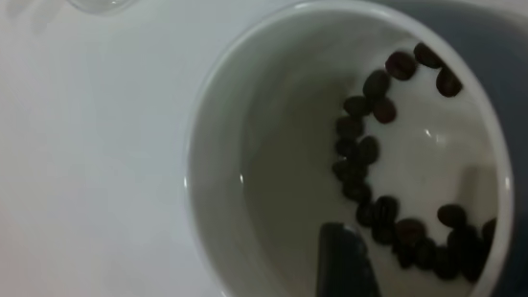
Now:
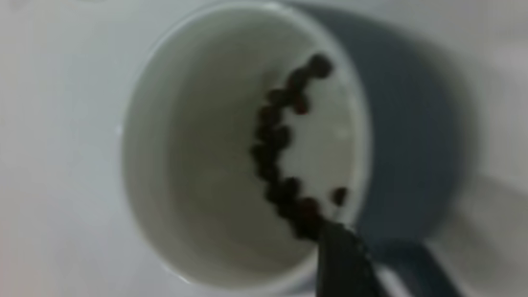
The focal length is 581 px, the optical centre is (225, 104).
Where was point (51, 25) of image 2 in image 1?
[70, 43]
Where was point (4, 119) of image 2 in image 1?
[36, 141]
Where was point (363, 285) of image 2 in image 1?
on the gripper
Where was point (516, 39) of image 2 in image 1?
out of view
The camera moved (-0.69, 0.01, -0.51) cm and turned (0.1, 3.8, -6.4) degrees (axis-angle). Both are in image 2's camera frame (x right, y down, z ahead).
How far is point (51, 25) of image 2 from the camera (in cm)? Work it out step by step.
Match in image 1: (70, 43)
Lens distortion: small
Corrected for the turn = (70, 43) rotated by (-0.1, -3.8, 6.4) degrees = (36, 23)
Shift in x = 36 − 51 = -15 px
Pixels from centre = 36 − 225 = -189 px
Depth = (focal length × move right − pixels from centre × move ahead) / shift = (581 × (-0.69) − (-189) × (-0.51)) / (-15) = (-400.89 − 96.39) / (-15) = -497.28 / (-15) = 33.2 cm
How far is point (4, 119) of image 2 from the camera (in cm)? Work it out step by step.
Match in image 1: (36, 141)
Lens distortion: small
Corrected for the turn = (36, 141) rotated by (-0.1, -3.8, 6.4) degrees = (-11, 119)
Shift in x = -11 − 4 = -15 px
Pixels from centre = -11 − 225 = -236 px
Depth = (focal length × move right − pixels from centre × move ahead) / shift = (581 × (-0.69) − (-236) × (-0.51)) / (-15) = (-400.89 − 120.36) / (-15) = -521.25 / (-15) = 34.8 cm
